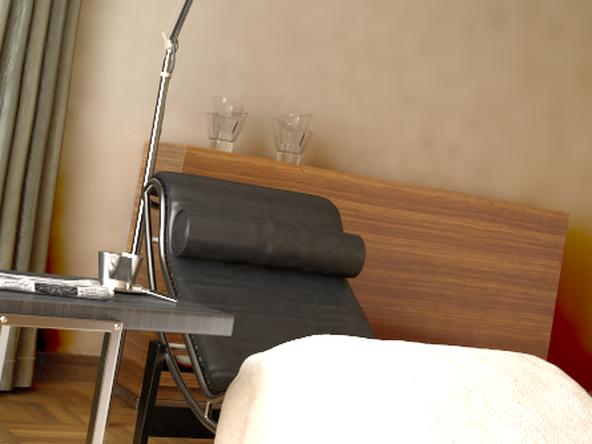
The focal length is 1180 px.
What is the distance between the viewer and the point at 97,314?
232 centimetres

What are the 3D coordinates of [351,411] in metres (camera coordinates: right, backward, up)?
(0.11, -2.24, -0.36)

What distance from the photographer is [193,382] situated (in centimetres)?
409

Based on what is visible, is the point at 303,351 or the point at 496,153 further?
the point at 496,153

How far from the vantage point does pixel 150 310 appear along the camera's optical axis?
2.39 m

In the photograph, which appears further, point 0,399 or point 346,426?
point 0,399

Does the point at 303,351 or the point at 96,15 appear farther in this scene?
the point at 96,15

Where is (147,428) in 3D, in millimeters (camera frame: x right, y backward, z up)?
(-389, -3208, -545)

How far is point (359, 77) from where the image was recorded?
187 inches

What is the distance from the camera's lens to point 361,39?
15.6 ft

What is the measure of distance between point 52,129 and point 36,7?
16.5 inches

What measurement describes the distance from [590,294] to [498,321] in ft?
3.09

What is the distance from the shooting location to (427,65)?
4890 millimetres

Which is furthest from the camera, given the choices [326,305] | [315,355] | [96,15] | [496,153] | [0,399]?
[496,153]

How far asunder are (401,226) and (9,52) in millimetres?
1532

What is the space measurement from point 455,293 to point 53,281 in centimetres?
235

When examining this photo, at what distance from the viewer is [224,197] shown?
11.3ft

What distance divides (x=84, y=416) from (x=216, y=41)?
150 cm

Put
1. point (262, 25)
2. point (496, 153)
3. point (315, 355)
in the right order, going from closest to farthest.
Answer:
point (315, 355) → point (262, 25) → point (496, 153)

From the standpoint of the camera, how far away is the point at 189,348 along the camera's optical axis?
10.0ft

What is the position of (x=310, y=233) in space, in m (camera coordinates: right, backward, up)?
(0.04, -3.39, -0.03)

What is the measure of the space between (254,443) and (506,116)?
9.38 feet

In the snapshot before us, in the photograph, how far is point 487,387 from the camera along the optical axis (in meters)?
2.38
